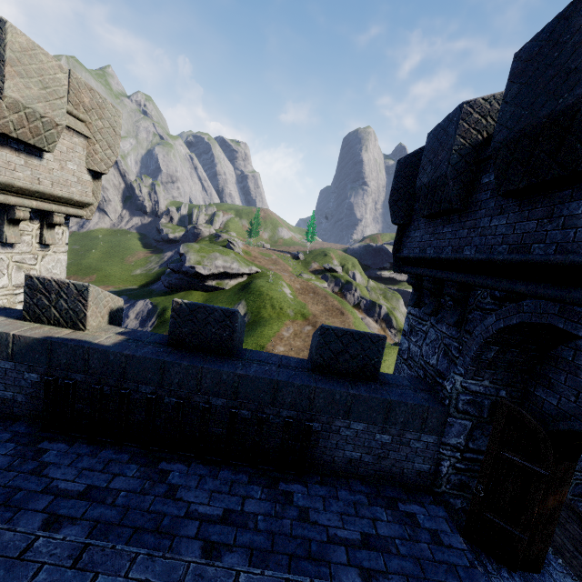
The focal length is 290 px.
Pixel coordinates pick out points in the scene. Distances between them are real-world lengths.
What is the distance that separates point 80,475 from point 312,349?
4507mm

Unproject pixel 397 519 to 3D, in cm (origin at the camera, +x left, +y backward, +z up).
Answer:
(-176, -479, -377)

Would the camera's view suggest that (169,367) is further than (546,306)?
Yes

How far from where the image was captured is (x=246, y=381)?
5.31 meters

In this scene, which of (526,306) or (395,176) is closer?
(526,306)

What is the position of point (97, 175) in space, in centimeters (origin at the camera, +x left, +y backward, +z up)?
(552, -831, 329)

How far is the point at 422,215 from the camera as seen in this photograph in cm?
649

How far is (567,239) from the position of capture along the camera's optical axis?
10.4 feet

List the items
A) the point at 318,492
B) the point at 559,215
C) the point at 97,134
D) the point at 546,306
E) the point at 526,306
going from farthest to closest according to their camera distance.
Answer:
the point at 97,134 → the point at 318,492 → the point at 526,306 → the point at 546,306 → the point at 559,215

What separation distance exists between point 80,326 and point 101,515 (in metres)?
3.45

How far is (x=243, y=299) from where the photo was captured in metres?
42.2

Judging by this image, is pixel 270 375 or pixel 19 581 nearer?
pixel 19 581

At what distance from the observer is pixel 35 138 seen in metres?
6.02

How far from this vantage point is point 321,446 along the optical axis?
214 inches

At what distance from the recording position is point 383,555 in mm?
4160

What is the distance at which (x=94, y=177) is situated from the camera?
8.27 metres

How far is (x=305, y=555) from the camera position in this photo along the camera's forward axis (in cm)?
397

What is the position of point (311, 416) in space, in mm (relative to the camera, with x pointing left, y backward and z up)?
(-378, -5371, -2308)

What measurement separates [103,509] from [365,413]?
4271 mm

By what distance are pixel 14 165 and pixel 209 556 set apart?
7943 millimetres

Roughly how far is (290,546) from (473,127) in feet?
23.7

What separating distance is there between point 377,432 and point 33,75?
30.8 feet

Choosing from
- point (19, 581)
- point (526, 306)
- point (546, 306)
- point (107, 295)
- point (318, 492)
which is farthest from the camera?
point (107, 295)
